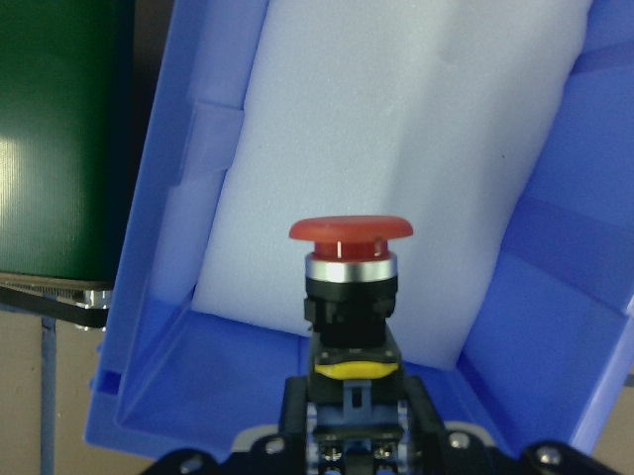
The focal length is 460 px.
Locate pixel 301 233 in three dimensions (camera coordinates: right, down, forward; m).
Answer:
(-0.007, 0.000, 0.151)

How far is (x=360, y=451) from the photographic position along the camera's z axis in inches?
5.08

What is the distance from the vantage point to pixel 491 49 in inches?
10.57

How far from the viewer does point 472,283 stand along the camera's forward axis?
0.988 feet

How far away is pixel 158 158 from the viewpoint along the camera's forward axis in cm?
16.7

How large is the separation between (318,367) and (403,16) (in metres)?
0.21

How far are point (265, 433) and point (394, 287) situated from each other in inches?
2.29

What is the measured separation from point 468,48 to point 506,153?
0.220ft

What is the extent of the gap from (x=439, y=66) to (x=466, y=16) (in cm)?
3.1

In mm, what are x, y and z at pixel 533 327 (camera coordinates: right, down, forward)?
(114, 50, 247)

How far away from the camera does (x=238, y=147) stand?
0.905ft

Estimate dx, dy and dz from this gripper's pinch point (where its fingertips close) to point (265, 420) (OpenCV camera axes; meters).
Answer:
(-0.039, 0.031, 0.064)

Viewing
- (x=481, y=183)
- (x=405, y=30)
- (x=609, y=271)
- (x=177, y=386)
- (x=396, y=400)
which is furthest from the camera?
(x=481, y=183)

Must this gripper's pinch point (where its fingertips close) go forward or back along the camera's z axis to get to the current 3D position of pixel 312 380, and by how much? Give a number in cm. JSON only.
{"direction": "back", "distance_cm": 2.0}

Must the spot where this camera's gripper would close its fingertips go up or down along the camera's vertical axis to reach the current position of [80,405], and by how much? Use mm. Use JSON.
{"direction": "down", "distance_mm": 60}

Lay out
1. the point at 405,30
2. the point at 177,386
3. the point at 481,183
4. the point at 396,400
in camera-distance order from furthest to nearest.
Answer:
1. the point at 481,183
2. the point at 405,30
3. the point at 177,386
4. the point at 396,400

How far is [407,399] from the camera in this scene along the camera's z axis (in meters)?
0.14

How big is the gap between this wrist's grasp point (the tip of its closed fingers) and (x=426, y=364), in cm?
16.8

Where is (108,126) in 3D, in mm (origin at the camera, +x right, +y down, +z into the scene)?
(-108, -54, 230)

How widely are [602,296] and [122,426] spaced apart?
0.715 feet

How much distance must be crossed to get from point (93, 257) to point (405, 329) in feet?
0.64

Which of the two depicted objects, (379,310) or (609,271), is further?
(609,271)

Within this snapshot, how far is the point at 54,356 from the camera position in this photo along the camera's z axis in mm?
311

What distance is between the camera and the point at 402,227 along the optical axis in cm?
14.9

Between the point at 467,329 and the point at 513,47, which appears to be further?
the point at 467,329

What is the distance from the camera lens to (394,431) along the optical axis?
130mm

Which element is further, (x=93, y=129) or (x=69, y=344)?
(x=69, y=344)
